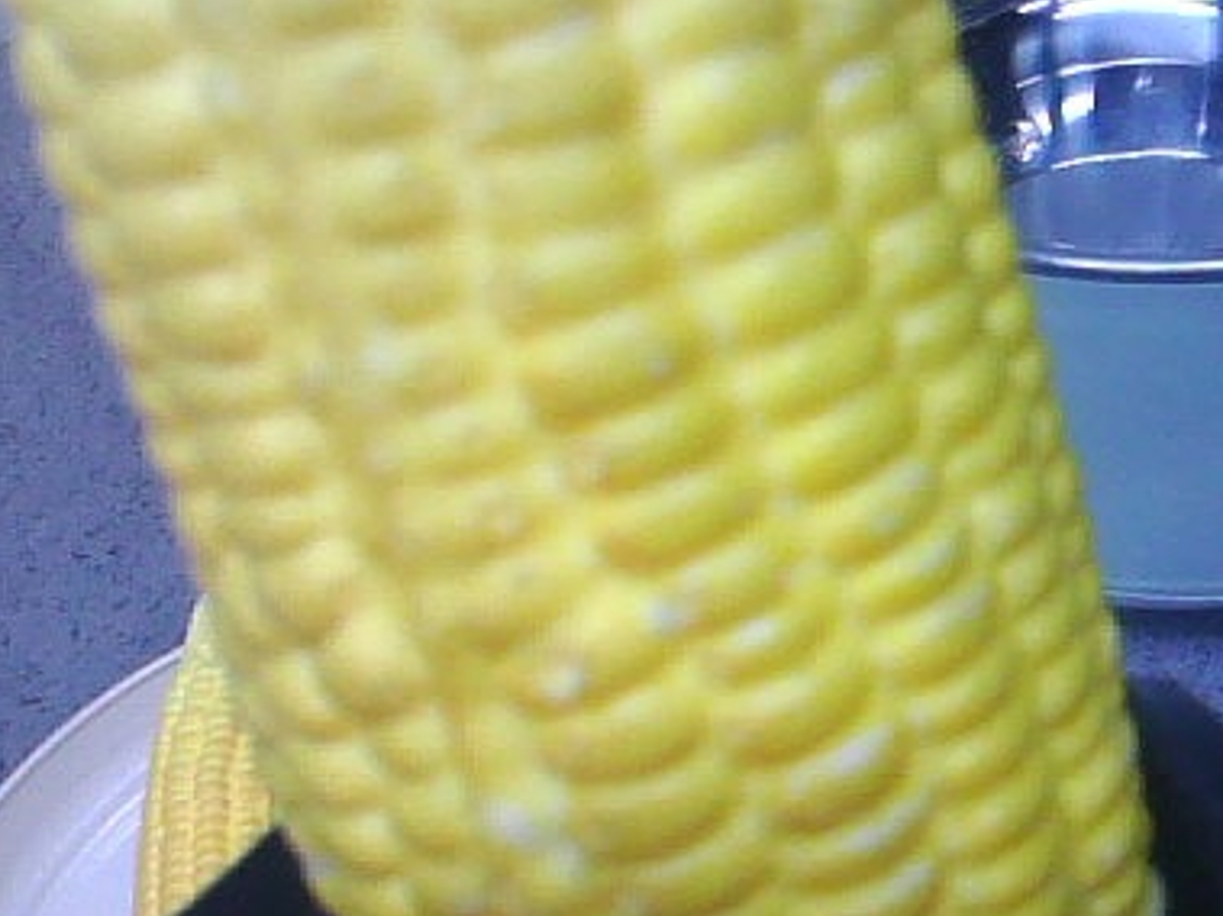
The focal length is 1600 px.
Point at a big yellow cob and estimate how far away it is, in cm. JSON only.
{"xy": [527, 172], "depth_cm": 6.6}
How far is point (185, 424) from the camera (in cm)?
7.6
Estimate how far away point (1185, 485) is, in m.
0.36
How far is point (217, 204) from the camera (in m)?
0.07
